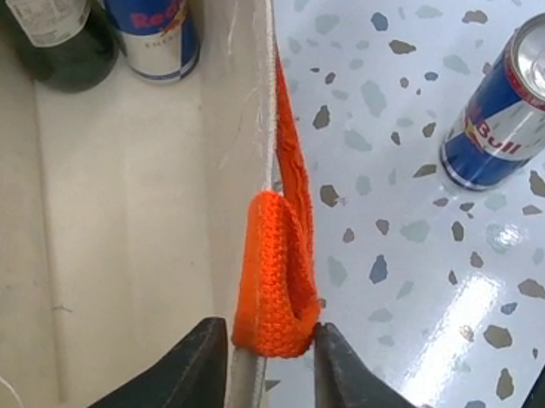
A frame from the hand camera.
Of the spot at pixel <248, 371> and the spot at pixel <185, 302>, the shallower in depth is the spot at pixel <248, 371>.
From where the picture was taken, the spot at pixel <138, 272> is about 0.380 m away.
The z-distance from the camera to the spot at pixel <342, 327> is 0.369 m.
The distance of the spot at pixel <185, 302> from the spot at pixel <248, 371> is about 0.254 m.
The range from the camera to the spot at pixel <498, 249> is 0.383 m.
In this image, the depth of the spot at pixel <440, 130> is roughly 0.408 m.
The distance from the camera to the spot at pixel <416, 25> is 0.432 m.
